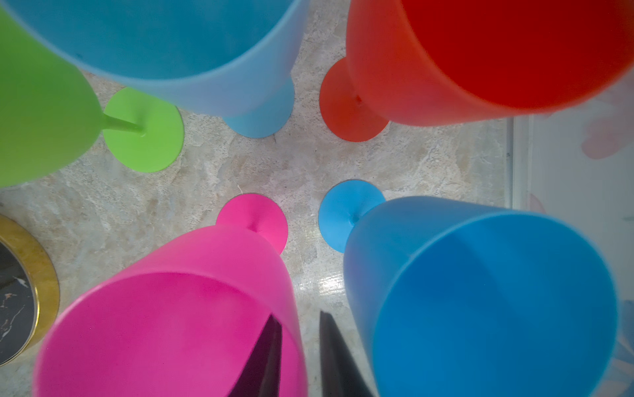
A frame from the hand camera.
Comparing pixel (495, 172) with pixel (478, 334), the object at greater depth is pixel (495, 172).
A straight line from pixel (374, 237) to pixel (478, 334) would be 0.078 meters long.
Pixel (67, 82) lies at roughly 0.104 meters from the camera.
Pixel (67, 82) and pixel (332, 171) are 0.191 meters apart.
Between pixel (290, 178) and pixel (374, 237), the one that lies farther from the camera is pixel (290, 178).
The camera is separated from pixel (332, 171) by 0.230 meters.
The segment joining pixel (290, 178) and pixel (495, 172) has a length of 0.223 meters.
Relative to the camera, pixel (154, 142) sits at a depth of 0.214 meters.
